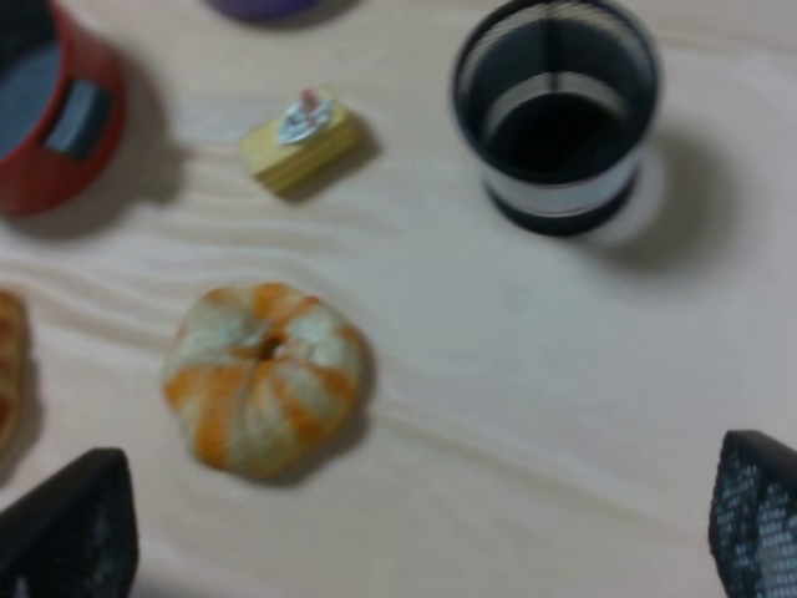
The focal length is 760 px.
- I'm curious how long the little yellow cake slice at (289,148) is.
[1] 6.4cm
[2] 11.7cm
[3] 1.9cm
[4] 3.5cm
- [1]
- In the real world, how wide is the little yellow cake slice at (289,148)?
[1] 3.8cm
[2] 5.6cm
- [1]
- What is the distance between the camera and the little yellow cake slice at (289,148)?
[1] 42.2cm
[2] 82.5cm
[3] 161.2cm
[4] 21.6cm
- [1]
